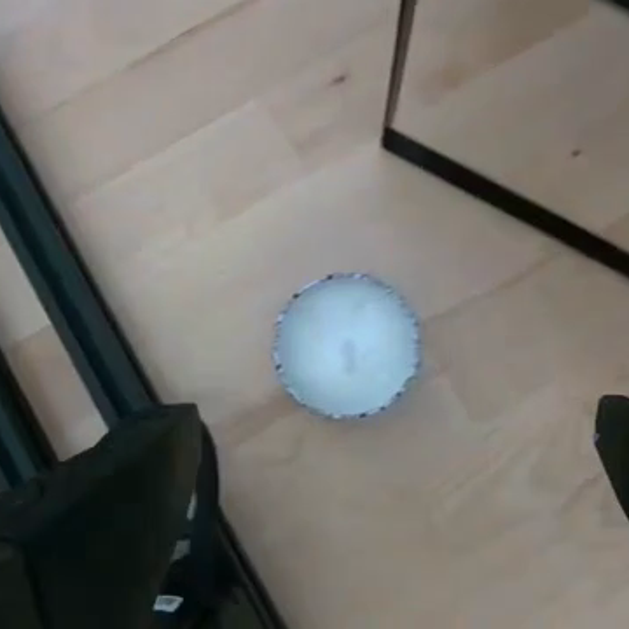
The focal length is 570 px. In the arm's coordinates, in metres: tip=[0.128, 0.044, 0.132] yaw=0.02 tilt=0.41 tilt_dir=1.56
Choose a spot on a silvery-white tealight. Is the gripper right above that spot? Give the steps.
Silvery-white tealight: at (345, 346)
Spot straight below the gripper: (365, 388)
Offset right in the picture ≈ -0.008 m
Offset up in the picture ≈ 0.016 m
Picture right, in the arm's axes = (cos(yaw), sin(yaw)) = (cos(0.02), sin(0.02)) = (1.000, 0.020)
Picture up, in the arm's axes = (-sin(yaw), cos(yaw)) = (-0.020, 1.000)
Move = offset right · picture right + offset up · picture up = -0.008 · (1.000, 0.020) + 0.016 · (-0.020, 1.000) = (-0.008, 0.016) m
Goal = tip + move = (0.128, 0.044) + (-0.008, 0.016) = (0.120, 0.060) m
Distance to move = √((-0.008)² + 0.016²) = 0.018 m
Lined up (within 0.02 m)? 0.018 < 0.02, so yes
